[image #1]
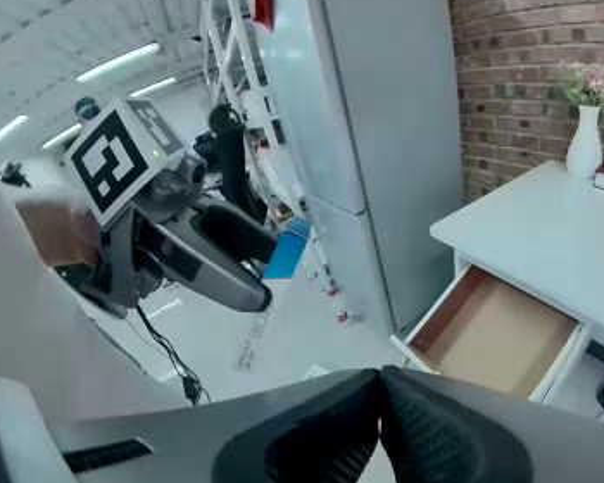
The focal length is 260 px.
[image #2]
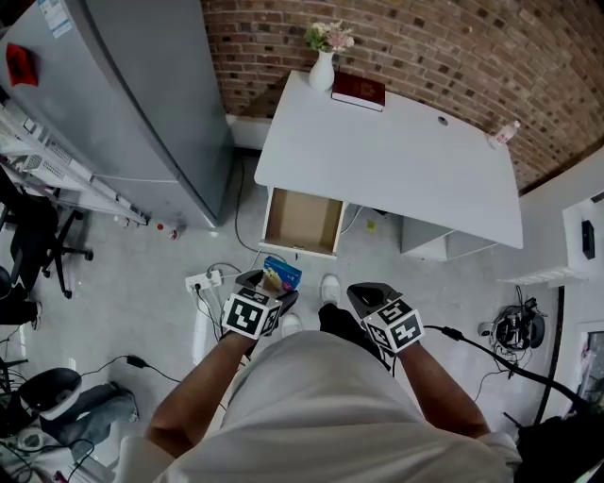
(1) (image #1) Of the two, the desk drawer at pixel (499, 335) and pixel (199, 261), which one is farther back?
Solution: the desk drawer at pixel (499, 335)
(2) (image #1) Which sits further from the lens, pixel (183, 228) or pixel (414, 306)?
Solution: pixel (414, 306)
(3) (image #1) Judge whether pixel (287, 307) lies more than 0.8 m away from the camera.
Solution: yes
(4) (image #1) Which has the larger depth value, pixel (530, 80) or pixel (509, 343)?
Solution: pixel (530, 80)
